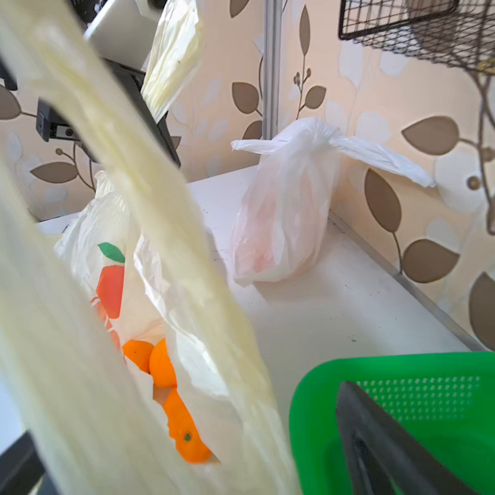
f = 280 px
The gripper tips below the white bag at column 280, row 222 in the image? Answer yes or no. Yes
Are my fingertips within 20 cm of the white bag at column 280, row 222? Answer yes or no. No
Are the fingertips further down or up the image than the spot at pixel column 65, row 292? Down
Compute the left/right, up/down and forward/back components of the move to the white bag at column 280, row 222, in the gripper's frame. Right: 10.1 cm, then down: 7.4 cm, then forward: 32.5 cm
